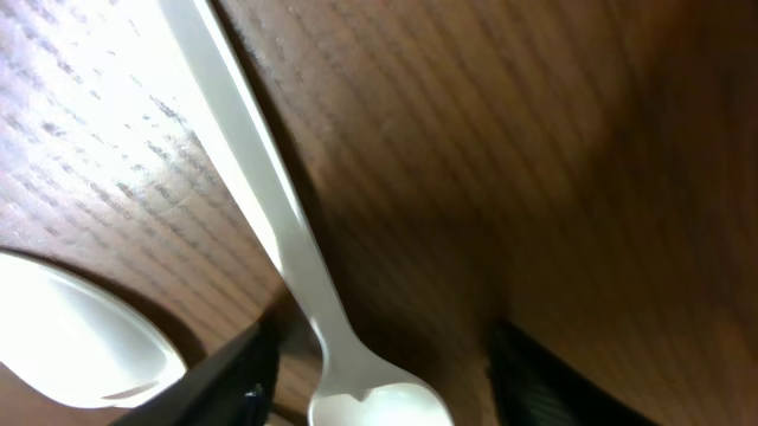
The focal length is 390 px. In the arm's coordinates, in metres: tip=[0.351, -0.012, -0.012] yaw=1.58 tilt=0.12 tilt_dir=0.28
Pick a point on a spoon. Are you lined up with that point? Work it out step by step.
Spoon: pixel (370, 392)
Spot straight below the gripper: (374, 352)
Error right in the image ≈ -0.001 m
Error up in the image ≈ -0.011 m
Image right, in the arm's axes = (cos(yaw), sin(yaw)) = (cos(1.58), sin(1.58)) = (-0.009, 1.000)
Image up, in the arm's axes = (-sin(yaw), cos(yaw)) = (-1.000, -0.009)
Move = error right * image right + error up * image up = -0.001 * (-0.009, 1.000) + (-0.011) * (-1.000, -0.009) = (0.011, -0.001) m
New position = tip + move = (0.351, -0.012) + (0.011, -0.001) = (0.362, -0.013) m
Distance to move = sqrt(0.011^2 + (-0.001)^2) = 0.011 m
Lined up (within 0.02 m)? 0.011 < 0.02, so yes
